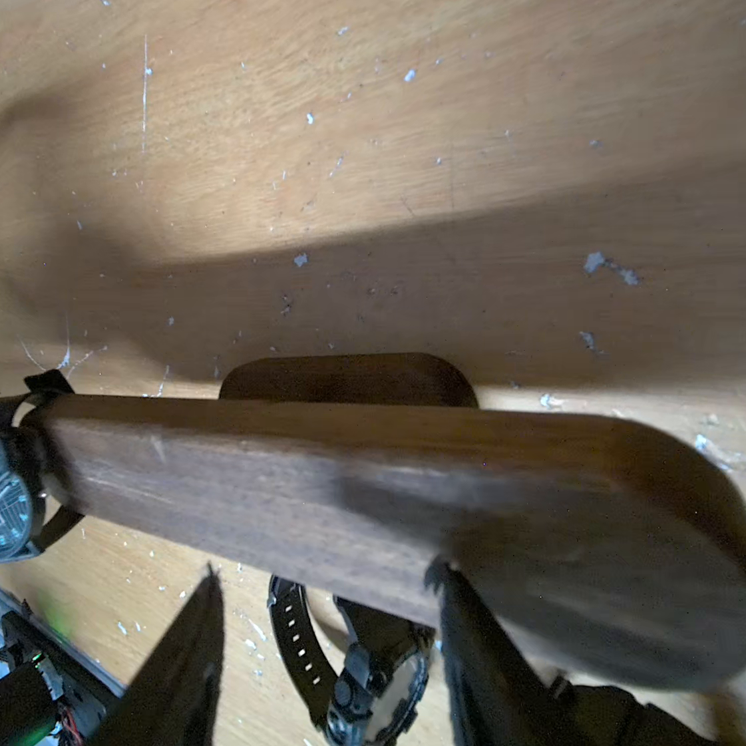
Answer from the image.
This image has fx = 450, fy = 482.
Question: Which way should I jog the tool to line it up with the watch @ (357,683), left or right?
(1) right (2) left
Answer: (1) right

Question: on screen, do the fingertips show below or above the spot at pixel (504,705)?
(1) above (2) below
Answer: (1) above

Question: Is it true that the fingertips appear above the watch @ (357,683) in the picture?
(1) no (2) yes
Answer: (2) yes

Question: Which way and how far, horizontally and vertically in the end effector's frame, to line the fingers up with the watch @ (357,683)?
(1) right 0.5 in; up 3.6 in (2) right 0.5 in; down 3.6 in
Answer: (2) right 0.5 in; down 3.6 in

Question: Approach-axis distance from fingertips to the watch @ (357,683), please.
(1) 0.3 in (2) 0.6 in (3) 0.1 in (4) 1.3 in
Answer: (4) 1.3 in

